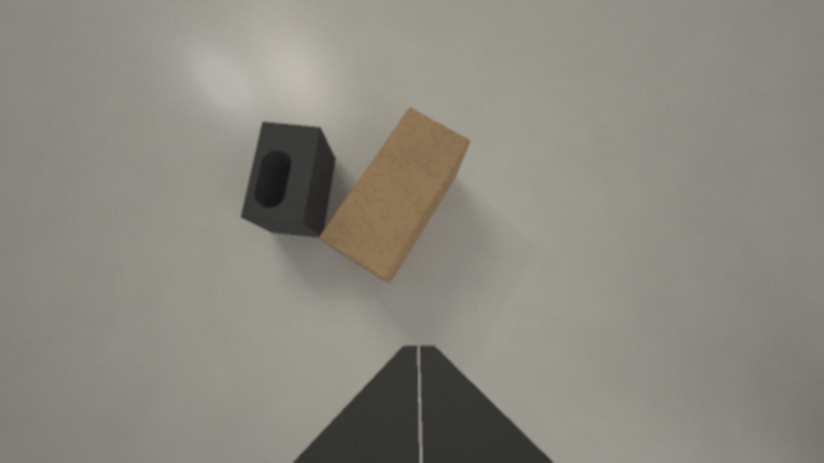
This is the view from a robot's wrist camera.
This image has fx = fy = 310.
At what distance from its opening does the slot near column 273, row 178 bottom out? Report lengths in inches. 2 in.
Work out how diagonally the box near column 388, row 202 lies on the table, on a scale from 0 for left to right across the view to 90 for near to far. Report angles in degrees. 59 deg.
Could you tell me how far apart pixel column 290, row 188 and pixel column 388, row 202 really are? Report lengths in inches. 3 in.
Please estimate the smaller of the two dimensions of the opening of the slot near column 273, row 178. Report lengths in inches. 1 in.
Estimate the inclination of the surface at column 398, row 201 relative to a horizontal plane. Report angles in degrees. 0 deg.
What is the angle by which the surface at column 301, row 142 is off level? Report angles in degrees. 0 deg.
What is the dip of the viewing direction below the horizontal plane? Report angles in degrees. 77 deg.
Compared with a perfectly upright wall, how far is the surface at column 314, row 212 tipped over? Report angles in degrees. 0 deg.
